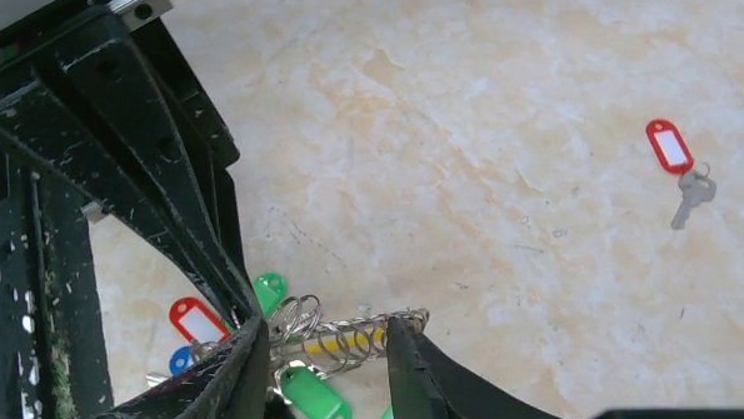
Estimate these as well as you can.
1. Sweeping the green tag located at (270, 284) away from the red-tagged key located at (667, 143) means moving it which way in the image, left or right?
left
2. A vertical partition drawn in the image halfway between the red-tagged key located at (667, 143) and the green-tagged key located at (311, 394) splits the picture in two. Which part holds the green-tagged key located at (311, 394): left or right?
left
3. From the camera's view, to sweep the green tag located at (270, 284) away from the gripper, do you sweep to the right?
no
4. If objects in the photo were listed from top to bottom, which of the red-tagged key located at (667, 143) or the green-tagged key located at (311, 394) would come earlier?
the red-tagged key
